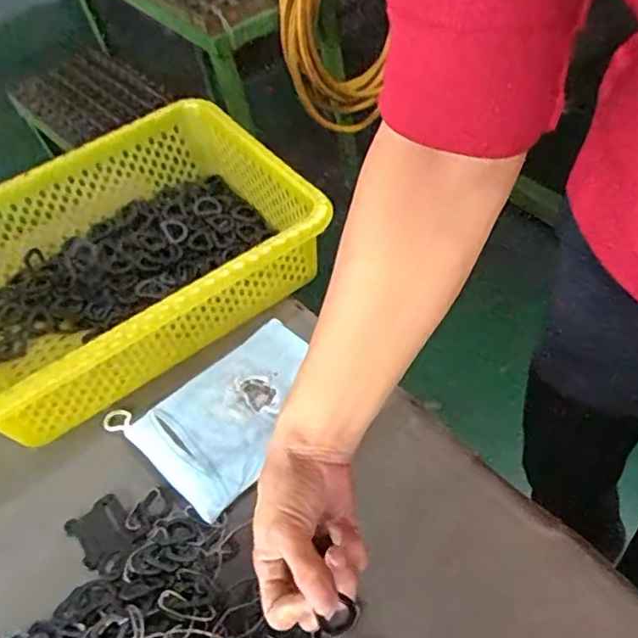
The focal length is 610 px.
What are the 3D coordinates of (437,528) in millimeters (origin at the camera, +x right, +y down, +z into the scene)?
(90, 160, 445)

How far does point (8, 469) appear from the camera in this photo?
56.4 centimetres

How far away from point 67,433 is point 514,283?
43.3 cm

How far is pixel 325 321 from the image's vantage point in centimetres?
37.9

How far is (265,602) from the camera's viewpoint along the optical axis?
361 mm

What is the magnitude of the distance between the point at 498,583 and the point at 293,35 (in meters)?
1.223

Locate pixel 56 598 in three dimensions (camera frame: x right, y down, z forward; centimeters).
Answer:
(-19.4, 21.1, 47.0)

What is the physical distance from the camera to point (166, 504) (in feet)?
1.668

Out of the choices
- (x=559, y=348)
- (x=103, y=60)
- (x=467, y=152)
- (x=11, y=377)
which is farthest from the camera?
(x=103, y=60)

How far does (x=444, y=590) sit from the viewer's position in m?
0.418

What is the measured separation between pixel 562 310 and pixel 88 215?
50.1 cm

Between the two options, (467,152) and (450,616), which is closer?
(467,152)

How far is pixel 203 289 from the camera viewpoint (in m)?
0.546

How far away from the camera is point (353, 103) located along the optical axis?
1.580m

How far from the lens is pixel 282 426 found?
0.386m

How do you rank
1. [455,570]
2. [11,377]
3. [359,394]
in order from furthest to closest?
[11,377]
[455,570]
[359,394]

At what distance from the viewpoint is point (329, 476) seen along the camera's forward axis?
15.47 inches

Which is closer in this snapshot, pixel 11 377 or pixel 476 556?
pixel 476 556

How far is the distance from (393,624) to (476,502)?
0.366 feet

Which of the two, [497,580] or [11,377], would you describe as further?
[11,377]

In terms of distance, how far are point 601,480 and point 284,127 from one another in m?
1.247

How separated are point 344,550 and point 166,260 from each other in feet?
1.334

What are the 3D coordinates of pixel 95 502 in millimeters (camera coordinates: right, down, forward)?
(-179, 153, 519)
